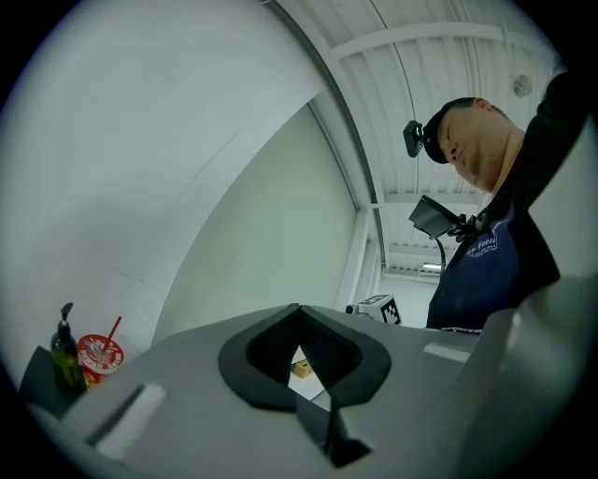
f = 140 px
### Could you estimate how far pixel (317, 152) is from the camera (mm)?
1044 mm.

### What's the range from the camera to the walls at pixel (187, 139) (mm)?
285 mm.

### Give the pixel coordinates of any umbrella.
No umbrella in view.

